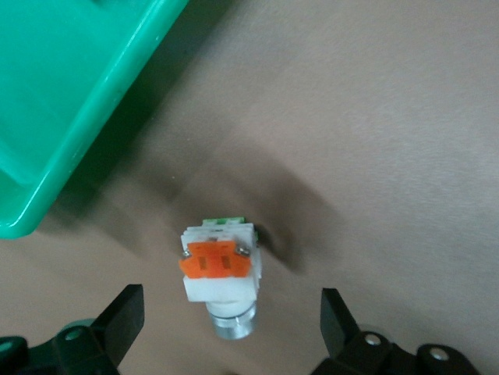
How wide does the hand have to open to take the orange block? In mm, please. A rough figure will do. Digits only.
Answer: 18
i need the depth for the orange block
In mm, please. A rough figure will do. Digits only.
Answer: 146
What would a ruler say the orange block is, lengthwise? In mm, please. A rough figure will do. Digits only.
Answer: 34
